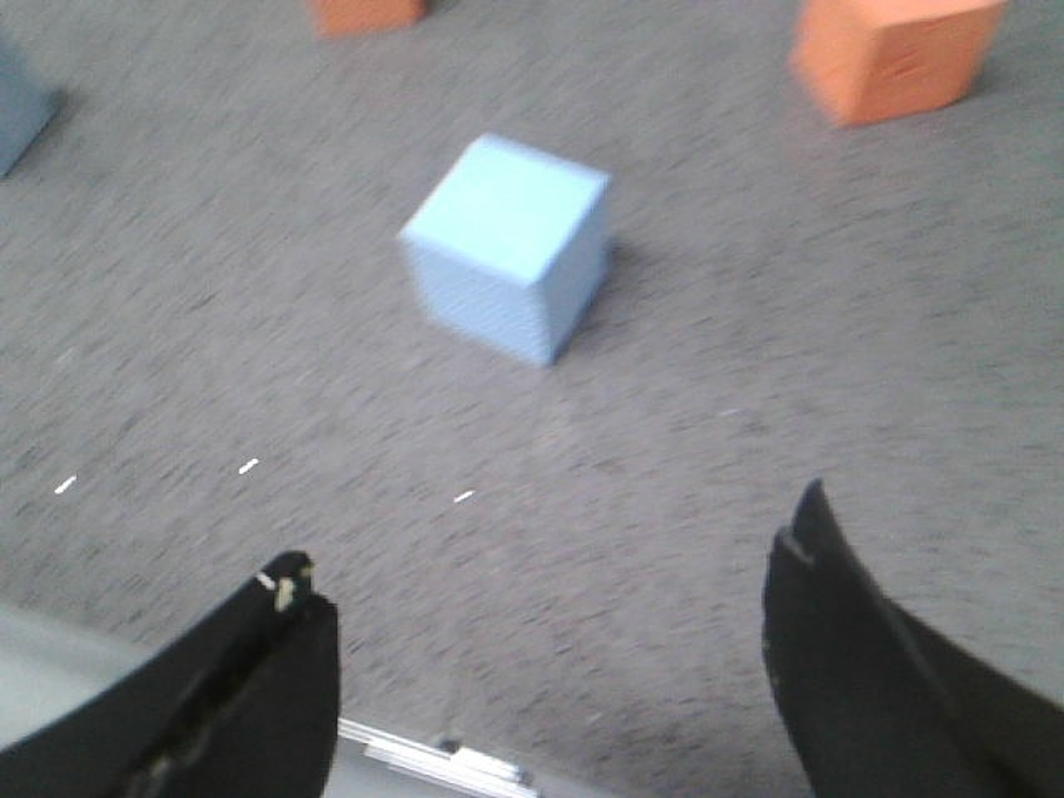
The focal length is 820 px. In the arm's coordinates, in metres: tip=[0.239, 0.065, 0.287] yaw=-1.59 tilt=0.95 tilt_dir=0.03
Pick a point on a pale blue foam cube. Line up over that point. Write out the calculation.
Pale blue foam cube: at (504, 245)
Spot straight below the gripper: (587, 789)
Gap right in the image ≈ -0.020 m
Gap up in the image ≈ 0.180 m
Image right, in the arm's axes = (cos(yaw), sin(yaw)) = (cos(-1.59), sin(-1.59)) = (-0.019, -1.000)
Image up, in the arm's axes = (-sin(yaw), cos(yaw)) = (1.000, -0.019)
Move = gap right · image right + gap up · image up = -0.020 · (-0.019, -1.000) + 0.180 · (1.000, -0.019) = (0.180, 0.017) m
Target = tip + move = (0.239, 0.065) + (0.180, 0.017) = (0.419, 0.082) m
Length of the move = √(0.180² + 0.017²) = 0.181 m
Already lined up (within 0.02 m)? 0.181 ≥ 0.02, so no
